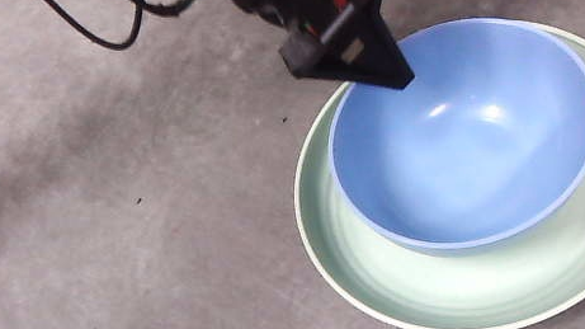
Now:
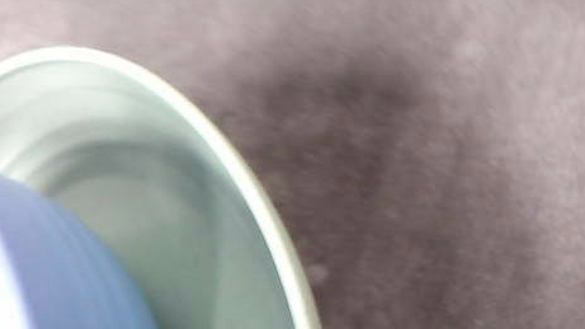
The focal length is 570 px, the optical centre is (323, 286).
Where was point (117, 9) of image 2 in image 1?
out of view
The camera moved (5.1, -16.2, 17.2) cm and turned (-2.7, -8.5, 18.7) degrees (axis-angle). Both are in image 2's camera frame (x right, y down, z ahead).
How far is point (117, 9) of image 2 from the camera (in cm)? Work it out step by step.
Same point in image 1: out of view, so can't triangulate
Depth by eye ≈ 29.3 cm
